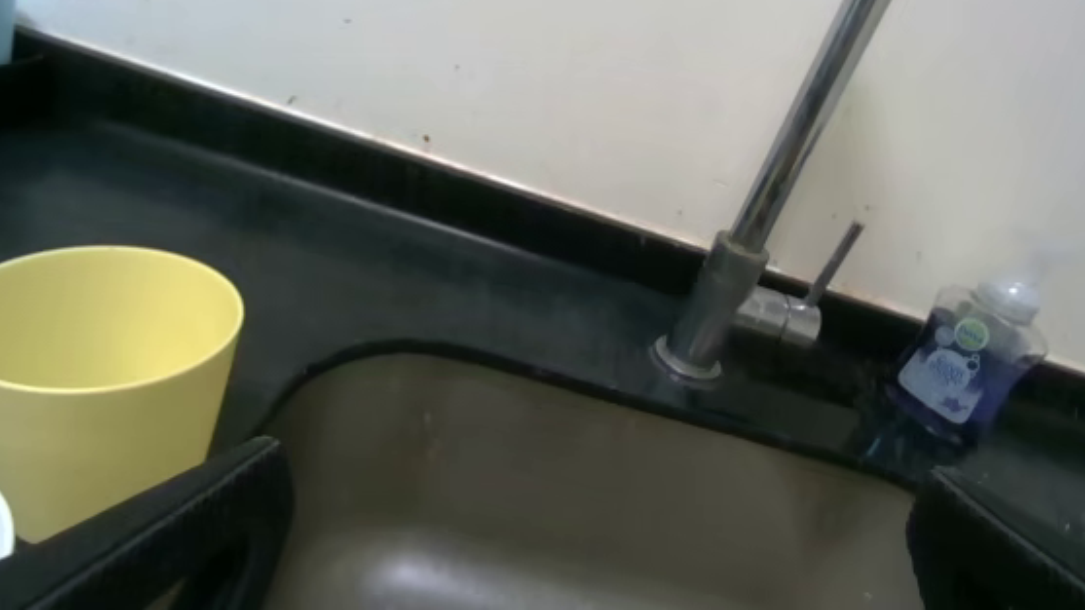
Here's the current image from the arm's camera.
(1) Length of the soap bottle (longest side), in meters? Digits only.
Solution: 0.136
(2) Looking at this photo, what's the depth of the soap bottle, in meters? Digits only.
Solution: 0.437
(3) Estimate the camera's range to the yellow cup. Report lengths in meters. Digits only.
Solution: 0.243
